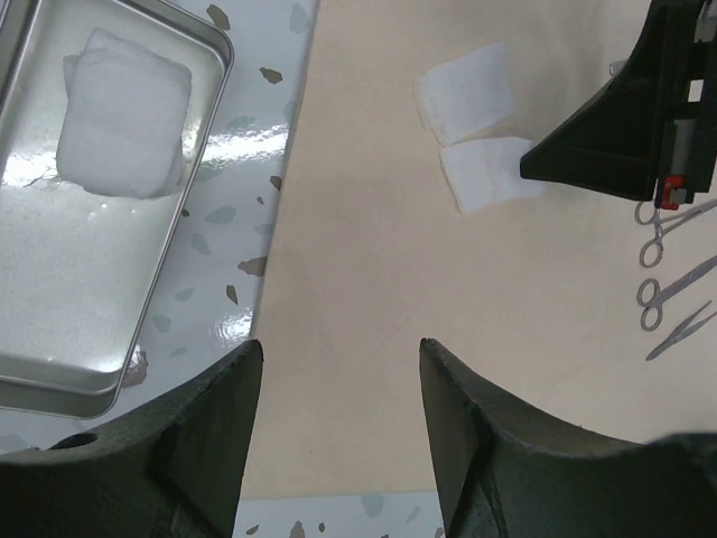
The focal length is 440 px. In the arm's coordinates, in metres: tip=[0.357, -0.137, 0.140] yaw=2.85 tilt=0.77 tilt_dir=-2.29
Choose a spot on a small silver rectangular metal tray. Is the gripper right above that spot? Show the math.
Small silver rectangular metal tray: pixel (83, 252)
Spot straight below the gripper: (272, 284)
Error right in the image: about -0.097 m
Error up in the image: about 0.022 m
Image right, in the arm's axes = (cos(yaw), sin(yaw)) = (cos(2.85), sin(2.85)) = (-0.958, 0.287)
Image up, in the arm's axes = (-sin(yaw), cos(yaw)) = (-0.287, -0.958)
Move = error right * image right + error up * image up = -0.097 * (-0.958, 0.287) + 0.022 * (-0.287, -0.958) = (0.087, -0.049) m
Goal = tip + move = (0.357, -0.137) + (0.087, -0.049) = (0.444, -0.186) m
Length of the move = sqrt(0.087^2 + (-0.049)^2) = 0.100 m
Lined up (within 0.02 m)? 0.100 >= 0.02, so no
